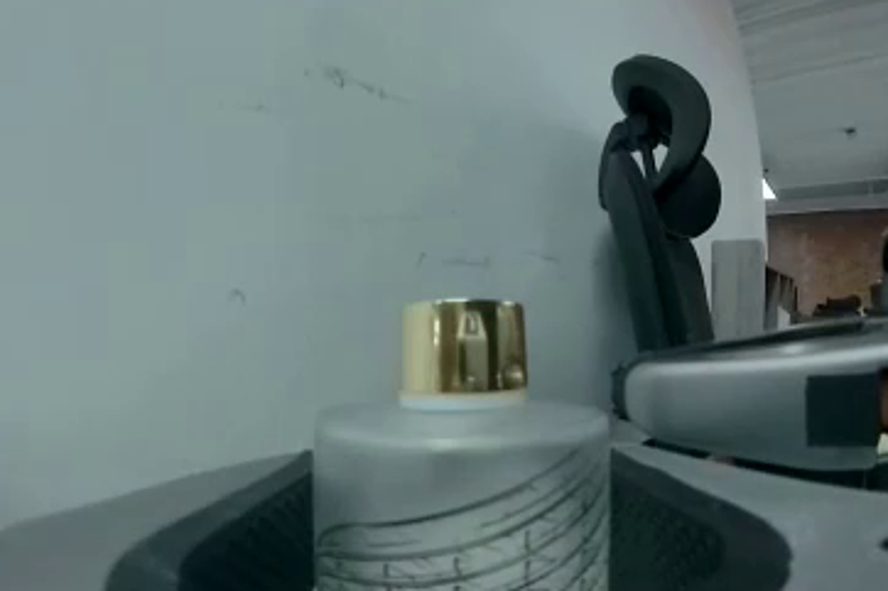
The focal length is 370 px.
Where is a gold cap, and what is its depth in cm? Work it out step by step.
Position in the image: (464, 346)
Endpoints: (463, 300), (463, 393)
Apparent size = 393 - 300 = 93 px
Real size: about 1.9 cm
Depth = focal length * real size / apparent size = 370 * 1.9 / 93 = 7.6 cm
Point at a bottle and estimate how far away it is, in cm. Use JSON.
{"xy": [464, 577], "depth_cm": 5.6}
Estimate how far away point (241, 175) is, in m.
0.238
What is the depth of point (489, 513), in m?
0.057
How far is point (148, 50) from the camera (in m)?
0.188
